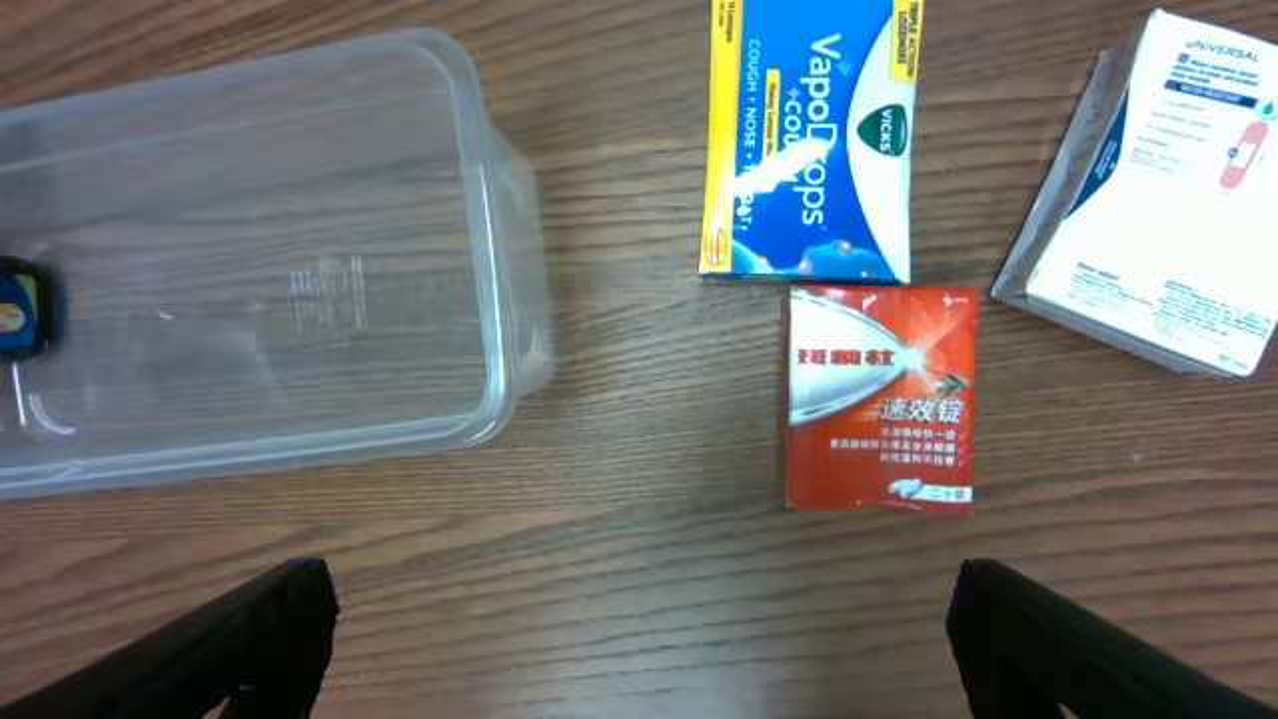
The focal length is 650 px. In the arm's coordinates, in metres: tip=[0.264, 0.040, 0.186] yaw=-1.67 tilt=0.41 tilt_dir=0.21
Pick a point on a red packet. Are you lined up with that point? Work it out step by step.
Red packet: at (881, 338)
Going straight down, the gripper lands at: (691, 416)
Gap right in the image ≈ 0.073 m
Gap up in the image ≈ 0.036 m
Image right, in the arm's axes = (cos(yaw), sin(yaw)) = (cos(-1.67), sin(-1.67)) = (-0.099, -0.995)
Image up, in the arm's axes = (-sin(yaw), cos(yaw)) = (0.995, -0.099)
Move = gap right × image right + gap up × image up = 0.073 × (-0.099, -0.995) + 0.036 × (0.995, -0.099) = (0.029, -0.076) m
Target = tip + move = (0.264, 0.040) + (0.029, -0.076) = (0.293, -0.036) m
Length of the move = √(0.029² + (-0.076)²) = 0.081 m
Lined up (within 0.02 m)? 0.081 ≥ 0.02, so no
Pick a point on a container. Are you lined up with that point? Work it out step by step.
Container: at (272, 208)
Going straight down, the gripper lands at: (691, 416)
Gap right in the image ≈ -0.209 m
Gap up in the image ≈ 0.098 m
Image right, in the arm's axes = (cos(yaw), sin(yaw)) = (cos(-1.67), sin(-1.67)) = (-0.099, -0.995)
Image up, in the arm's axes = (-sin(yaw), cos(yaw)) = (0.995, -0.099)
Move = gap right × image right + gap up × image up = -0.209 × (-0.099, -0.995) + 0.098 × (0.995, -0.099) = (0.118, 0.198) m
Target = tip + move = (0.264, 0.040) + (0.118, 0.198) = (0.382, 0.238) m
Length of the move = √(0.118² + 0.198²) = 0.230 m
Lined up (within 0.02 m)? 0.230 ≥ 0.02, so no
